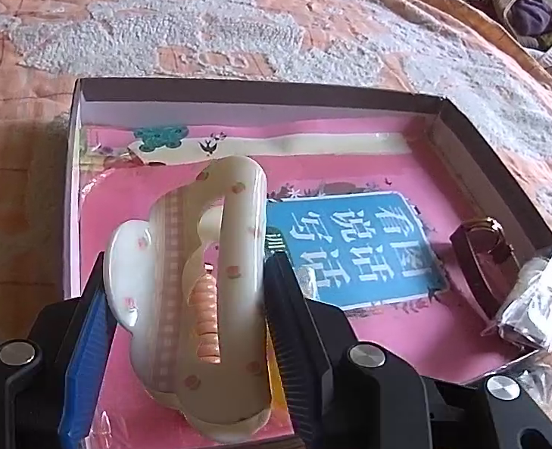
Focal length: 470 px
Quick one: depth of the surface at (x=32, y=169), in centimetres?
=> 25.4
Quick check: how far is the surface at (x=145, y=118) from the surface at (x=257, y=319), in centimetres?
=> 23.0
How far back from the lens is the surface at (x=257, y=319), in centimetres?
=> 10.7
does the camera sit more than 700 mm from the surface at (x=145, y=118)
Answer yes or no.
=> no
